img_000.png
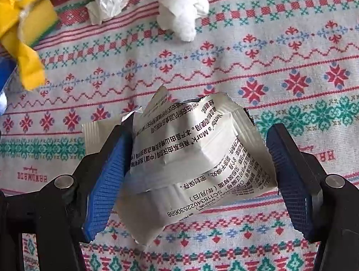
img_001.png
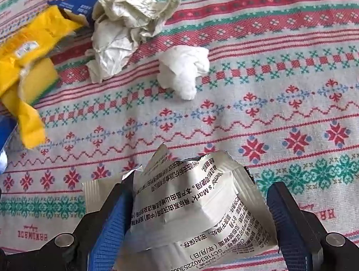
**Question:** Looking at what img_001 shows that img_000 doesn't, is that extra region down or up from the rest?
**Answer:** up

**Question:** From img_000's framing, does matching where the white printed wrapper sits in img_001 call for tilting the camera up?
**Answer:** yes

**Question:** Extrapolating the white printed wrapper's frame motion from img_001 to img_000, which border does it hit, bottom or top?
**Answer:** top

